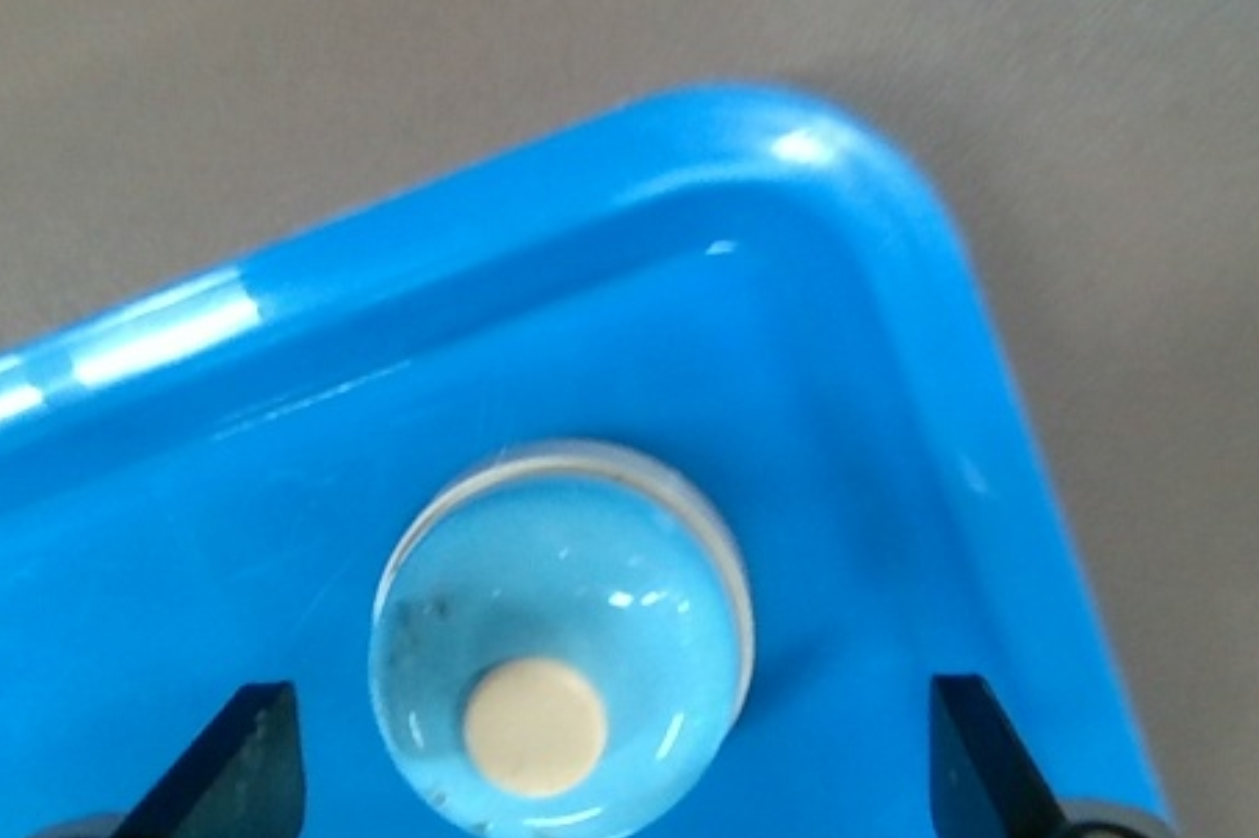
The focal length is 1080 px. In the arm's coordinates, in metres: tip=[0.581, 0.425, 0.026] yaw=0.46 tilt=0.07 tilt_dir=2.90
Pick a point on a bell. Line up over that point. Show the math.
Bell: pixel (560, 645)
Spot straight below the gripper: (613, 698)
Error right in the image ≈ -0.006 m
Error up in the image ≈ 0.012 m
Image right, in the arm's axes = (cos(yaw), sin(yaw)) = (cos(0.46), sin(0.46)) = (0.896, 0.444)
Image up, in the arm's axes = (-sin(yaw), cos(yaw)) = (-0.444, 0.896)
Move = error right · image right + error up · image up = -0.006 · (0.896, 0.444) + 0.012 · (-0.444, 0.896) = (-0.011, 0.008) m
Target = tip + move = (0.581, 0.425) + (-0.011, 0.008) = (0.570, 0.433) m
Length of the move = √((-0.011)² + 0.008²) = 0.014 m
Lined up before the move (within 0.02 m)? 0.014 < 0.02, so yes
